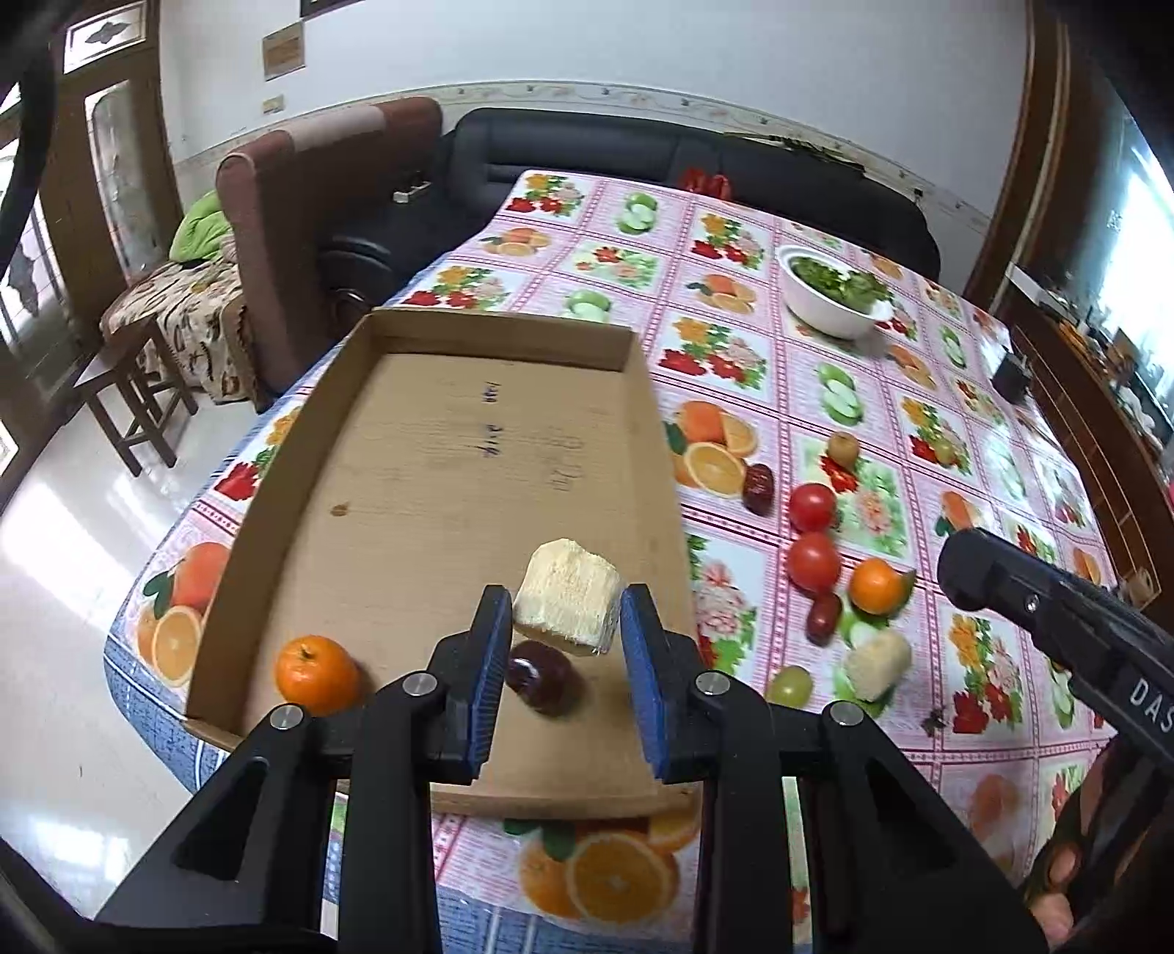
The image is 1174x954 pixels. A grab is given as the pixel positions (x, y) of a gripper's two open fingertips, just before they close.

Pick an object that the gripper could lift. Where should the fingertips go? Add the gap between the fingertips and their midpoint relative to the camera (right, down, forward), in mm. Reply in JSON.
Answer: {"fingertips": [[806, 426], [872, 487]], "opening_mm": 70, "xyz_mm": [205, -20, 293]}

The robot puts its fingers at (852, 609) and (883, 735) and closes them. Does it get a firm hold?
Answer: No

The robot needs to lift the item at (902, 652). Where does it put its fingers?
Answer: [[853, 627], [889, 712]]

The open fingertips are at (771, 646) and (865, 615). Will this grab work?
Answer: No

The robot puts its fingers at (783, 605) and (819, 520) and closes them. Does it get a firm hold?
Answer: No

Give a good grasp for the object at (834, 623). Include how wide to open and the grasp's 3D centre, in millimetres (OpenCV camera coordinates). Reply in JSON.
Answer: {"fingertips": [[776, 611], [840, 542]], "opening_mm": 75, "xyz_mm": [140, 52, 225]}

